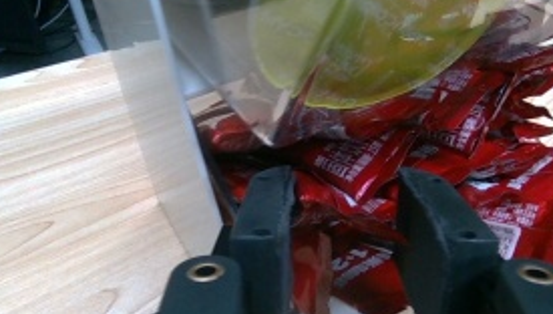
Taking the lidded cup at x=379, y=19 as the reference, the spot at pixel x=153, y=75 is farther away by 54 mm.
Taking the spot at pixel x=503, y=244 as the reference, the spot at pixel x=11, y=13 is farther away by 1263 mm.
Taking the spot at pixel x=208, y=75 as the reference, the spot at pixel x=41, y=222 is farther away by 138 mm.
From the viewpoint of this photo, the spot at pixel x=296, y=172 is 120 mm away.
The camera is separated from the spot at pixel x=165, y=39 by 110 mm.
The segment joining the spot at pixel x=11, y=13 and the lidded cup at x=379, y=19 has a length of 1589 mm.
